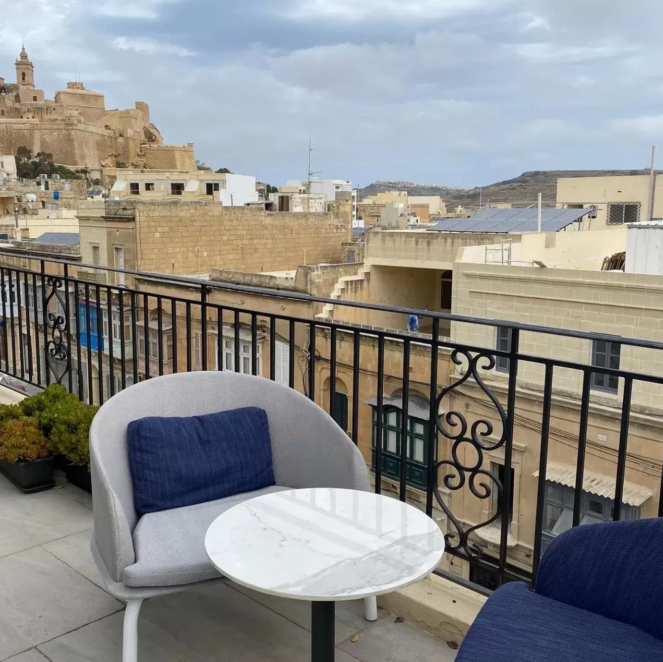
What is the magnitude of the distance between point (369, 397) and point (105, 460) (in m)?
14.4

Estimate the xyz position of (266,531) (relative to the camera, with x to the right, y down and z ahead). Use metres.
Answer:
(-0.19, 0.58, 1.97)

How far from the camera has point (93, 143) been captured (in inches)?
3107

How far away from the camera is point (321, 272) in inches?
822

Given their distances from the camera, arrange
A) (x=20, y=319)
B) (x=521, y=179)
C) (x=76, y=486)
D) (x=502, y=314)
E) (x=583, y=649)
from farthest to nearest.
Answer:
(x=521, y=179)
(x=502, y=314)
(x=20, y=319)
(x=76, y=486)
(x=583, y=649)

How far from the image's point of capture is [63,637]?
2314 millimetres

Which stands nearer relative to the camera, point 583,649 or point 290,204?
point 583,649

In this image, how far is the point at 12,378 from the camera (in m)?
5.31

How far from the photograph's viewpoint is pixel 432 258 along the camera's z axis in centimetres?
2216

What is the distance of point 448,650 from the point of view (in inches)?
91.3

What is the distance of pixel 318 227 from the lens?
3161 cm

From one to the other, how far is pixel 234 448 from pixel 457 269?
14.6m

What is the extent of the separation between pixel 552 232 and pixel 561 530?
9.38m

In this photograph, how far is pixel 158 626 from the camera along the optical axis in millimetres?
2387

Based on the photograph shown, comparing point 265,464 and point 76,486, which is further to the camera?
point 76,486

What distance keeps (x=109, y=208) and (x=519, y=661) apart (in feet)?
86.2

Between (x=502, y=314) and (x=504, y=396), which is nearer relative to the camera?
(x=504, y=396)

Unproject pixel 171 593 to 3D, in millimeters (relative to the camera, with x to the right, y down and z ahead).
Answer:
(-501, 821, 2134)

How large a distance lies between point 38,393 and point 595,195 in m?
35.3

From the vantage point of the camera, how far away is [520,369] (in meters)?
14.7

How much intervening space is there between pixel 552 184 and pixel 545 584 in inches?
2378

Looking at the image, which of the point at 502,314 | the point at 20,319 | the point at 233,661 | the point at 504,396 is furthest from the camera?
the point at 502,314

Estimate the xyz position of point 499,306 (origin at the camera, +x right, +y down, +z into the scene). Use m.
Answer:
(3.96, -0.59, 16.31)
